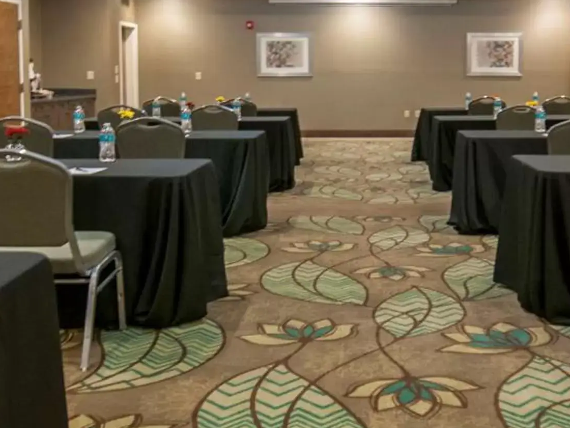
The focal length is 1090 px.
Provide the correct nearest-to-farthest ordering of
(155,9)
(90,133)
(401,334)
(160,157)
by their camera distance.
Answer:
1. (401,334)
2. (160,157)
3. (90,133)
4. (155,9)

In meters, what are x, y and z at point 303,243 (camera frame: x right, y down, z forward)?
(0.13, 0.21, 7.45)

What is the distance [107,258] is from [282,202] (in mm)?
5260

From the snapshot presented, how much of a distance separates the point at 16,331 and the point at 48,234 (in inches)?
73.6

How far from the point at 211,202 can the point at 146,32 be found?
14.9 metres

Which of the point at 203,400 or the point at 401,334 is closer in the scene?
the point at 203,400

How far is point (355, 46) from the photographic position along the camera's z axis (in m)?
19.8

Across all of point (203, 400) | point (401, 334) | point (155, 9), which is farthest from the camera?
point (155, 9)

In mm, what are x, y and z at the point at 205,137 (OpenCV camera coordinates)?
(-531, -514, 7591)

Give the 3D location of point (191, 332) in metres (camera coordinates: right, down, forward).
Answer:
(-0.42, 0.54, 4.93)

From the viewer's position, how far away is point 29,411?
2.46m

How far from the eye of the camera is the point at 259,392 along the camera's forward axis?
13.0 feet

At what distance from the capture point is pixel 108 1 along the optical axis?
1685cm

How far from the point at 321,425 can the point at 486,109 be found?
9.48 metres

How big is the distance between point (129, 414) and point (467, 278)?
2.83 meters

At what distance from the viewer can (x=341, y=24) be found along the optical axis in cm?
1977

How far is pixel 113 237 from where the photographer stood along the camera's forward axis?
15.6ft

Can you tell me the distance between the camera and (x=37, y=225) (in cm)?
425

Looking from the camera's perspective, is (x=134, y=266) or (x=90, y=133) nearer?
(x=134, y=266)

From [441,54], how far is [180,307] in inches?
607

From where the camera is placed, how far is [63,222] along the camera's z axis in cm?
423

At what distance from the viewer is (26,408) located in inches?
96.0

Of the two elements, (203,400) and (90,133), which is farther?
(90,133)
